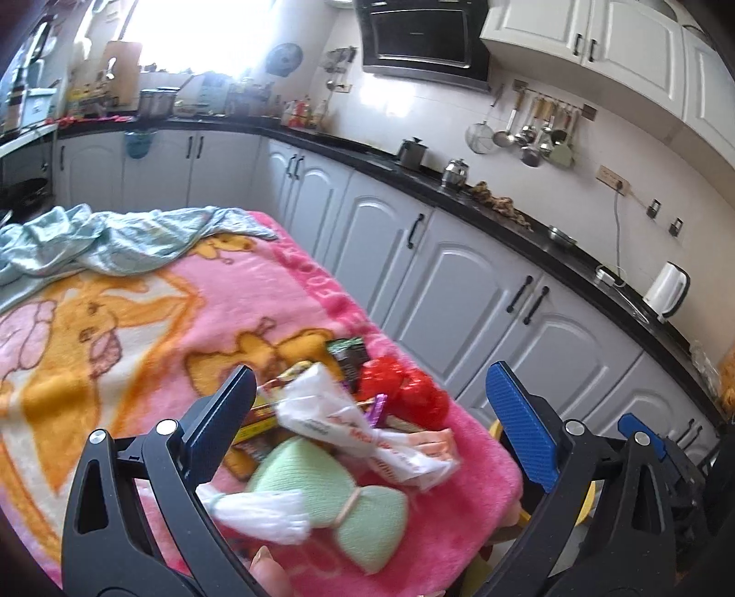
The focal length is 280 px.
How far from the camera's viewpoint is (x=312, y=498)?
171mm

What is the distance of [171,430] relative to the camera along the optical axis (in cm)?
6.0

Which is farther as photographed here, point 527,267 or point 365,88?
point 365,88

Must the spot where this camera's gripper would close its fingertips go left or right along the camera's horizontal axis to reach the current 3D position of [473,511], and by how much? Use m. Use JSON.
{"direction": "right", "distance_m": 0.114}

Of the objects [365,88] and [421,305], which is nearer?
[421,305]

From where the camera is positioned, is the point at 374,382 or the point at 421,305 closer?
the point at 374,382

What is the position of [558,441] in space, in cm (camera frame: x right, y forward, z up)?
(5.7, 6.2, -4.5)

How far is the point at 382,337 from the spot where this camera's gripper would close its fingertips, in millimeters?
307

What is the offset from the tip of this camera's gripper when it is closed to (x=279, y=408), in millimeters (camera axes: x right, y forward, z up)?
(-73, 82, -61)

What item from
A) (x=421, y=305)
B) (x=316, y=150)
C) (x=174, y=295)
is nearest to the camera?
(x=174, y=295)

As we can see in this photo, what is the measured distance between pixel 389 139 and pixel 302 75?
1081 mm

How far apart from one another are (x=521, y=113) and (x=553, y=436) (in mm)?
1480

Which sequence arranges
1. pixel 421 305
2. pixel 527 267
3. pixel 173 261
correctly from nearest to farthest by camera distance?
pixel 173 261, pixel 527 267, pixel 421 305

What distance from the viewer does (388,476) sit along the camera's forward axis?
8.77 inches

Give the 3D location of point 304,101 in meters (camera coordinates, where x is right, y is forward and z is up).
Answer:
(-0.459, 1.690, 1.395)

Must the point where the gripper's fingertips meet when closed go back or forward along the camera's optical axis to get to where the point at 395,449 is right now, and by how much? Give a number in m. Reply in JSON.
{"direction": "forward", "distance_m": 0.096}

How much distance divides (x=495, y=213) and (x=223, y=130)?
4.819 feet

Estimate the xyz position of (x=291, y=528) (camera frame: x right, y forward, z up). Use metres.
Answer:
(-0.047, 0.124, -0.146)

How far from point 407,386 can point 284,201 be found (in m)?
1.34

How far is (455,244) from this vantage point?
843mm

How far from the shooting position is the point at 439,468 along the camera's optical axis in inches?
8.22

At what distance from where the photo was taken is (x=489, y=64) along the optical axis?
0.93 m

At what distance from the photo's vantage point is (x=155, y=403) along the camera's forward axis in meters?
0.21

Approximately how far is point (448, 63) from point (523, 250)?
1137mm

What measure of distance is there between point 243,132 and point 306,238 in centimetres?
79.9

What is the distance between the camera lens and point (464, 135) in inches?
48.96

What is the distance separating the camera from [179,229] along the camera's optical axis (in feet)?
1.48
